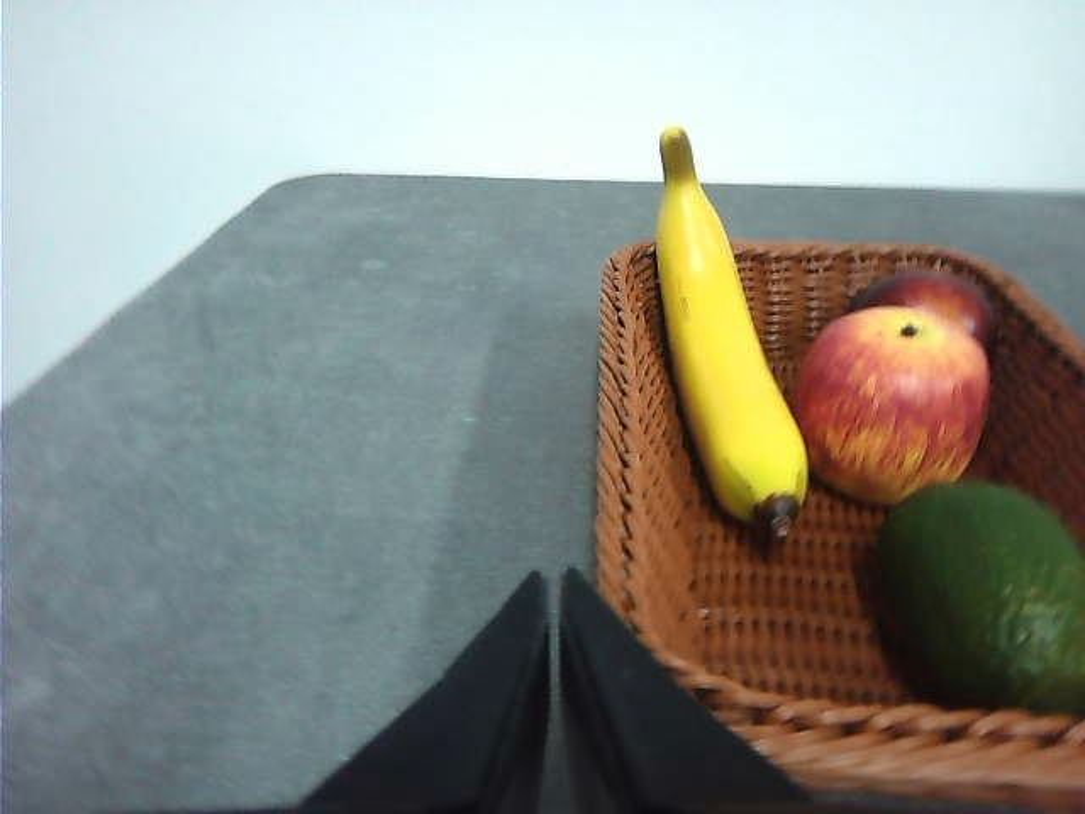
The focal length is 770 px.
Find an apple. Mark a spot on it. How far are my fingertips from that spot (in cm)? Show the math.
Where the fingertips would meet: pixel (561, 593), depth: about 12.3 cm
Apple: pixel (894, 406), depth: about 27.7 cm
Ahead = object depth - fingertip depth = 27.7 - 12.3 = 15.4 cm
Right of the fingertips: about 12.1 cm
Down from the fingertips: about -3.0 cm
Distance = sqrt(ahead^2 + right^2 + down^2) = sqrt(15.4^2 + 12.1^2 + (-3.0)^2) = 19.8 cm
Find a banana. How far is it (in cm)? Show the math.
Position in the image: (728, 356)
Edge pixels: (671, 353), (753, 322)
Size in pixels = sqrt((753 - 671)^2 + (353 - 322)^2) = 88 px
Actual size: about 3.9 cm
Distance = focal length * actual size / size in pixels = 770 * 3.9 / 88 = 34.1 cm
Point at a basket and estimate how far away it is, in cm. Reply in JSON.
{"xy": [631, 511], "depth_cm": 22.6}
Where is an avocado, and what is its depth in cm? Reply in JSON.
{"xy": [984, 594], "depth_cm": 21.1}
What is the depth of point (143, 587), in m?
0.28
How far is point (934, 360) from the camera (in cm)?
27.9
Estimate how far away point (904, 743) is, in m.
0.17
